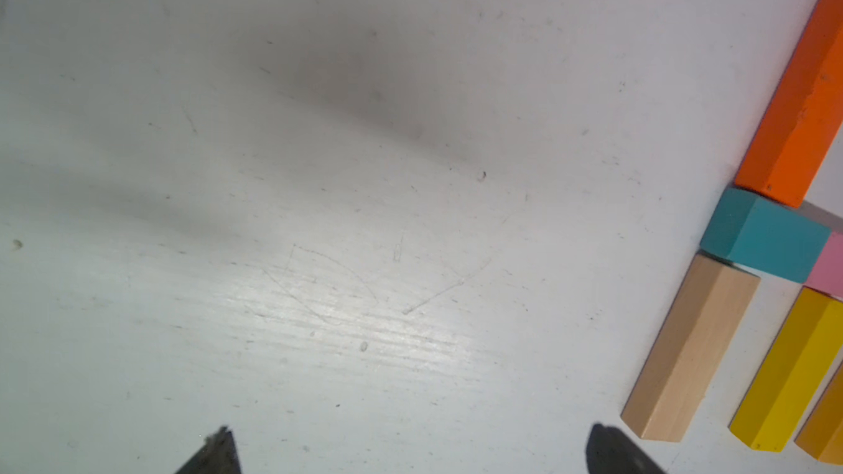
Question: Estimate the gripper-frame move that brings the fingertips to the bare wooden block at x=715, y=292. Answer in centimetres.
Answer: right 13.3 cm, then down 2.8 cm, then forward 9.2 cm

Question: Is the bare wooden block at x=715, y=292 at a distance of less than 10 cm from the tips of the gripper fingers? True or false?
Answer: false

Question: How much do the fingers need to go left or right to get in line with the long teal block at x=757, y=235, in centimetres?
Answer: right 14.9 cm

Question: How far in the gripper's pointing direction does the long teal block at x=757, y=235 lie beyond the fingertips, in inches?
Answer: 3.9 in

